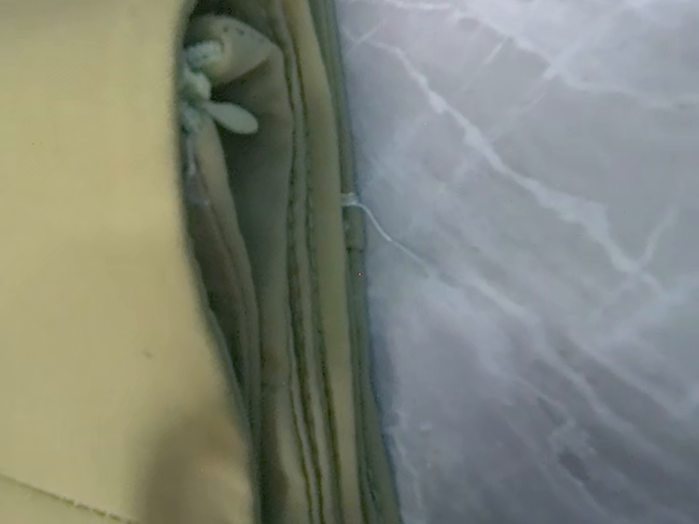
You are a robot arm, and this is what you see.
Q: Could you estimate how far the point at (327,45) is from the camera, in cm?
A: It's 11.0 centimetres away.
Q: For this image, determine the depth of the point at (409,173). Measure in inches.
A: I'd say 4.3 inches.
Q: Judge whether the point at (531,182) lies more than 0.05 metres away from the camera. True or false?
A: True.
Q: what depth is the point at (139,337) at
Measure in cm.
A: Roughly 9.5 centimetres.
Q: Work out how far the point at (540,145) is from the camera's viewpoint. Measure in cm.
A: Somewhere near 10.0 centimetres.
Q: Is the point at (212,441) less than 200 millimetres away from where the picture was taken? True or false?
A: True.
